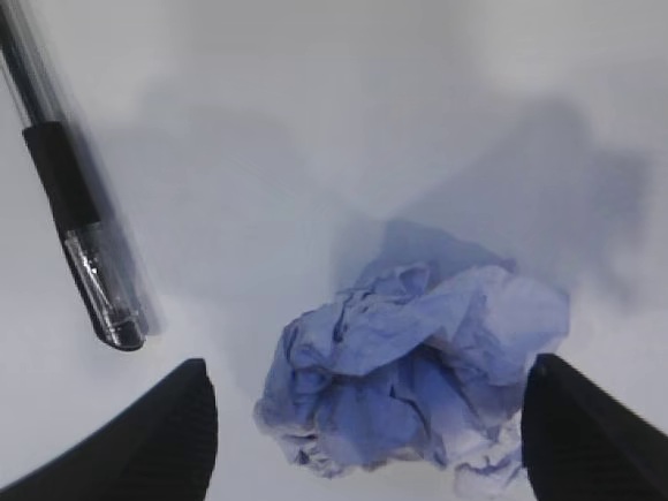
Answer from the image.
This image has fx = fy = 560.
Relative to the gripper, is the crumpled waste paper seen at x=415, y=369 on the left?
No
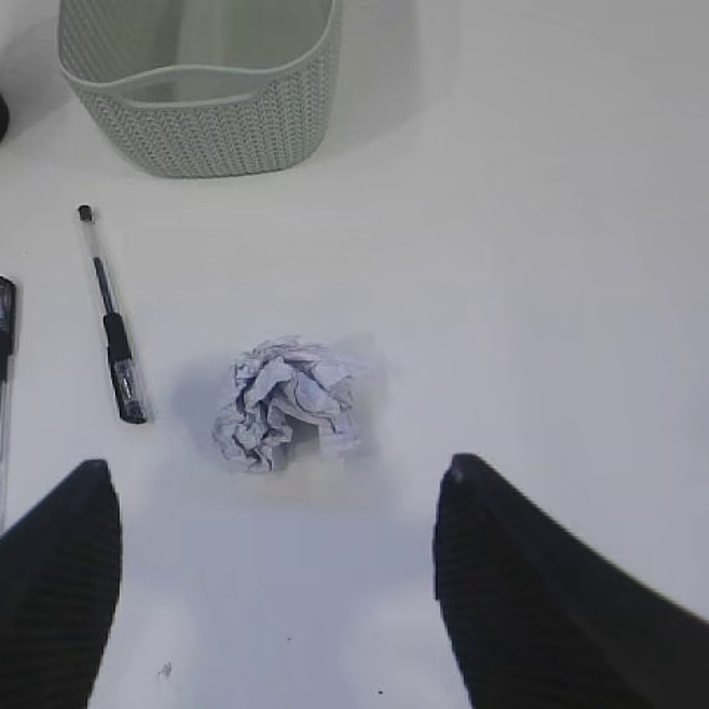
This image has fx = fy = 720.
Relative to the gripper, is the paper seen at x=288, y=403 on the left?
No
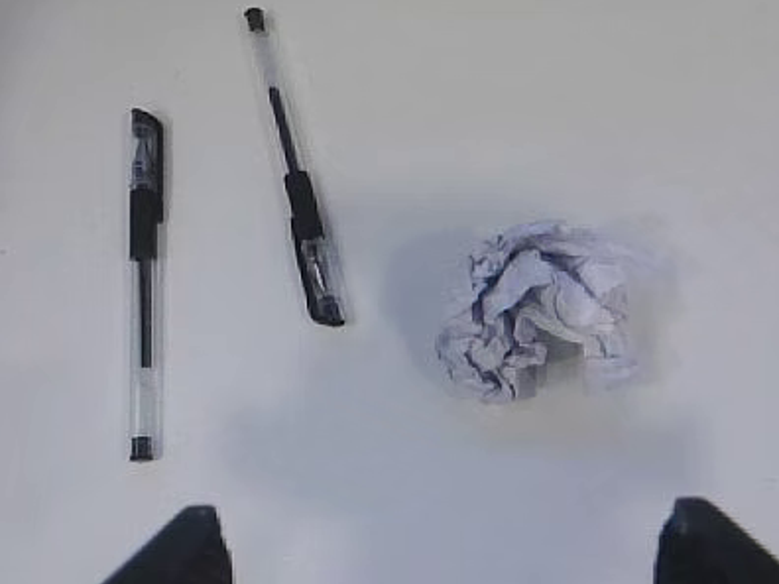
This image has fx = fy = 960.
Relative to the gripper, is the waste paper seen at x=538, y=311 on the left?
No
